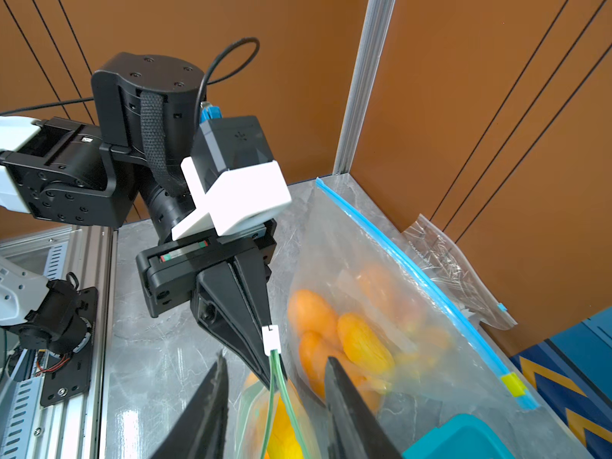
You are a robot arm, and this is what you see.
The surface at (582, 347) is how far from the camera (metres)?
Depth: 0.457 m.
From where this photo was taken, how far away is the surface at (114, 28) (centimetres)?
Estimated at 41.5 cm.
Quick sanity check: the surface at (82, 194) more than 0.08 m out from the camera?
yes
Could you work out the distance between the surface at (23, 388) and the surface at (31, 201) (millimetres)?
Somewhere around 438 mm.
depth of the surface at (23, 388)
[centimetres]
39.3 cm from the camera.
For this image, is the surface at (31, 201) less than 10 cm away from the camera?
no
